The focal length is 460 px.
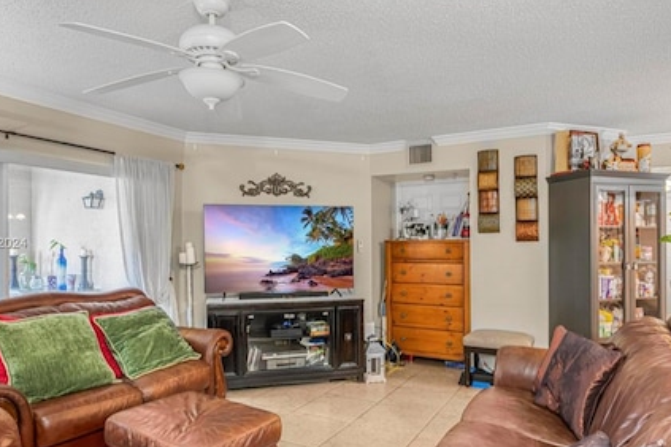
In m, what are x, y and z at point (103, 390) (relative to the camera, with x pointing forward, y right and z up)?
(2.56, -1.31, -0.95)

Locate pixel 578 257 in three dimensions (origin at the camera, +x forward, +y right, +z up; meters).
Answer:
(3.91, 2.05, -0.30)

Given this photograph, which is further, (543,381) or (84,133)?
(84,133)

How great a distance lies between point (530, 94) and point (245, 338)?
9.95 ft

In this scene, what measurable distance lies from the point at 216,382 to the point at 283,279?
1370mm

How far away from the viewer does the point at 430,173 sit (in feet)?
16.2

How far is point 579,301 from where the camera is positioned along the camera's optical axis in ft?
12.8

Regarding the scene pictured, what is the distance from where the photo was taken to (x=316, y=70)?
290 centimetres

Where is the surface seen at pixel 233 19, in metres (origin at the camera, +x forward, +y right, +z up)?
(2.23, -0.48, 0.96)

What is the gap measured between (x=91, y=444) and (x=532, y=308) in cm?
370

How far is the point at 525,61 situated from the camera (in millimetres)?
2804

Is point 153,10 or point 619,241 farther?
point 619,241

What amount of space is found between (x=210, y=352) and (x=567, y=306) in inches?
119

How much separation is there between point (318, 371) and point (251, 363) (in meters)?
0.61

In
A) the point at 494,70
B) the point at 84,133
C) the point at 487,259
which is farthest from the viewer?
the point at 487,259

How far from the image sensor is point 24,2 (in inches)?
82.4

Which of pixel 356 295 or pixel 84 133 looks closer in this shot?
pixel 84 133

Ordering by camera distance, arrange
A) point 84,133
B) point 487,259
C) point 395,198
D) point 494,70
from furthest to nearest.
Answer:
point 395,198 > point 487,259 > point 84,133 > point 494,70

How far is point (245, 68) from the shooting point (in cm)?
210

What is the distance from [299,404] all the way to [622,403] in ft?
8.26

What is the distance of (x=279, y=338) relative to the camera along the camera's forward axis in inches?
168

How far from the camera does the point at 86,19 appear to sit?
2240 millimetres

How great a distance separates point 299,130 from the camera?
4453 millimetres
